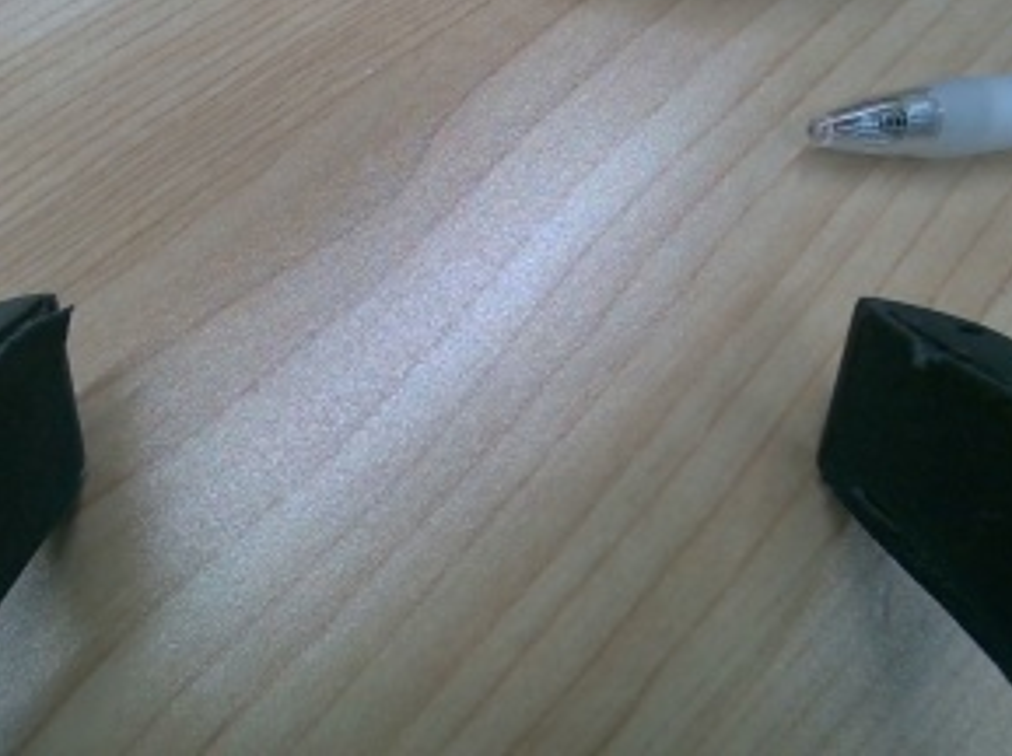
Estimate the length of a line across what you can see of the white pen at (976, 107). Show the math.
Actual size ≈ 1.1 cm
Edges: (974, 80), (981, 153)
Size in pixels = sqrt((981 - 974)^2 + (153 - 80)^2) = 73 px
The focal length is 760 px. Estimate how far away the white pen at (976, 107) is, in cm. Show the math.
Distance = focal length * actual size / size in pixels = 760 * 1.1 / 73 = 11.5 cm
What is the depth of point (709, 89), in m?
0.12
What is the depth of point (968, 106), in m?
0.11
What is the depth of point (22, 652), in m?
0.09
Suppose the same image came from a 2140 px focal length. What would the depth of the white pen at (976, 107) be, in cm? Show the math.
Distance = focal length * actual size / size in pixels = 2140 * 1.1 / 73 = 32.2 cm
